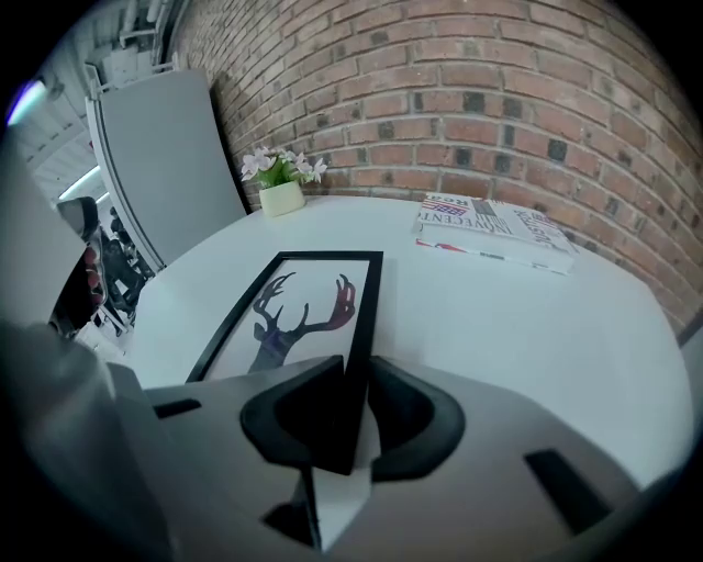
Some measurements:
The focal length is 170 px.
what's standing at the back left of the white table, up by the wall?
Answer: It's a pale pot with white-pink flowers and green leaves.
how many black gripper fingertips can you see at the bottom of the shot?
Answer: There are two black fingertips.
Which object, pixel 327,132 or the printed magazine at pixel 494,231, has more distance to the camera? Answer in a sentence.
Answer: Between pixel 327,132 and the printed magazine at pixel 494,231, the one lying at greater depth is pixel 327,132.
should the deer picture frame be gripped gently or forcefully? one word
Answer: Gently
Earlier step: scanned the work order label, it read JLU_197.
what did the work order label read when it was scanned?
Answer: It read JLU_197
